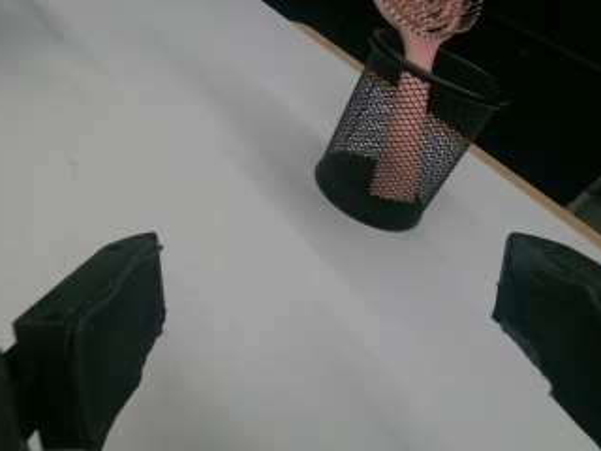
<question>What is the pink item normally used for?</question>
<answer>Brushing hair</answer>
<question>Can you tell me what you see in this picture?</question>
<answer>A pink hairbrush stands in a black mesh cup near the edge of a white table, with my dark gripper fingers on either side of the view.</answer>
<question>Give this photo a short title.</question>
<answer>Pink hairbrush in a mesh holder</answer>
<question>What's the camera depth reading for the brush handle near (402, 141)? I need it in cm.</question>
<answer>23.7</answer>
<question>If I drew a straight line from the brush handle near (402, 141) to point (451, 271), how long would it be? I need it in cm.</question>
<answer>8.9</answer>
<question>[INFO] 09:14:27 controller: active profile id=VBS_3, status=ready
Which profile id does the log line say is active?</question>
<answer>The active profile id is VBS_3.</answer>
